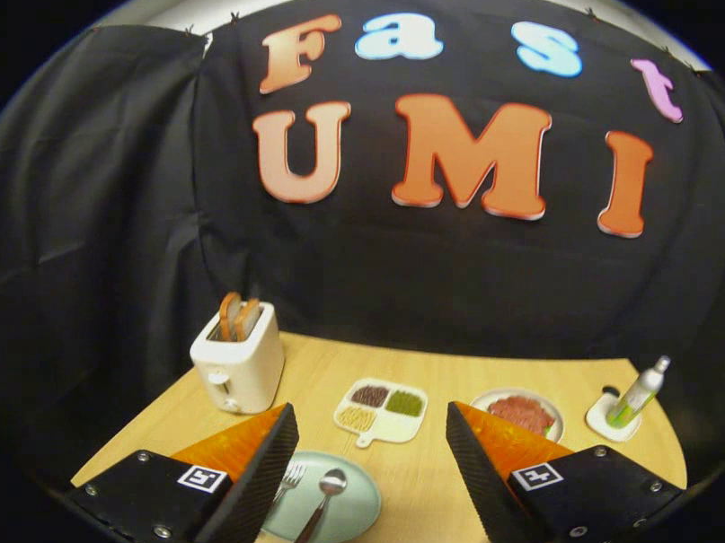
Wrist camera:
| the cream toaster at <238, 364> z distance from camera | 16.3 inches |
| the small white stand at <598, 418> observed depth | 14.9 inches |
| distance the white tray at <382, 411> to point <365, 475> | 6.7 inches |
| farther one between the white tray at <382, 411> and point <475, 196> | Point <475, 196> |
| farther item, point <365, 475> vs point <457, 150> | Point <457, 150> |
